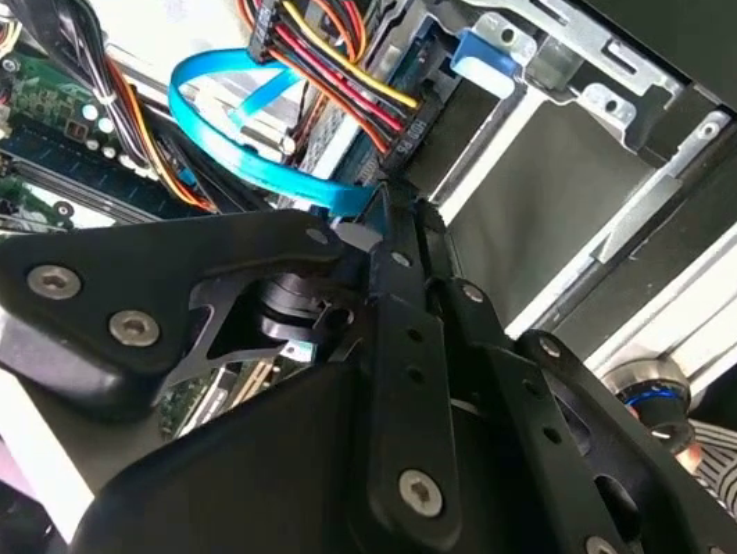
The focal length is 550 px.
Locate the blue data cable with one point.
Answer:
(213, 63)

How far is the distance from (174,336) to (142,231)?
0.077 feet

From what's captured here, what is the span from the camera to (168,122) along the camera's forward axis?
0.247 metres

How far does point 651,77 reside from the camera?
0.132 metres

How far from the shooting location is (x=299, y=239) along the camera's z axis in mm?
108

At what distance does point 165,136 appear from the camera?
9.66 inches

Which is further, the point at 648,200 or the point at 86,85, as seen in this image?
the point at 86,85

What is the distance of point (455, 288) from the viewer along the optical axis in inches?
4.92

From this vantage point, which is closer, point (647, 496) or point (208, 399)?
point (647, 496)

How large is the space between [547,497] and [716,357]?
1.447 ft

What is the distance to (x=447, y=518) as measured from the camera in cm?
6.3

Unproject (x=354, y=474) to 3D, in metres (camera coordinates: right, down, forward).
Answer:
(-0.002, 0.024, 0.068)

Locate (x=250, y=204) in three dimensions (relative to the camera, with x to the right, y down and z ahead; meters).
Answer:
(-0.055, -0.034, 0.257)

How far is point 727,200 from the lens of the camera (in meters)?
0.148

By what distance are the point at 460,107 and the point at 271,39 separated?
55mm

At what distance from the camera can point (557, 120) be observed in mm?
249

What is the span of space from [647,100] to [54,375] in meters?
0.146

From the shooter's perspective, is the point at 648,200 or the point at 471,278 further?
the point at 471,278
